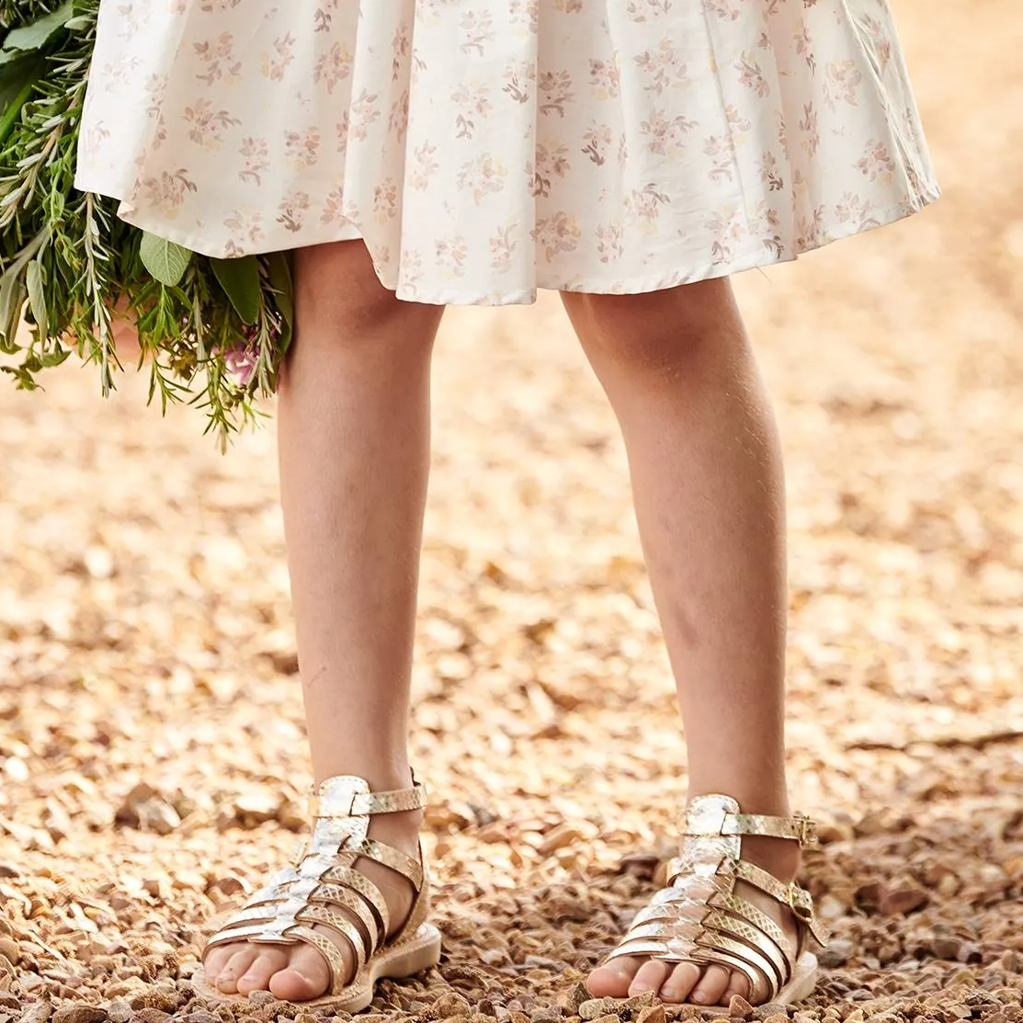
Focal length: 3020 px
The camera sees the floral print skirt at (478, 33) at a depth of one hundred thirty-nine centimetres.
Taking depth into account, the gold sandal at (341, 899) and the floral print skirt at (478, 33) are forty-two centimetres apart.
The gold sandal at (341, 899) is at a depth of one hundred forty-five centimetres.
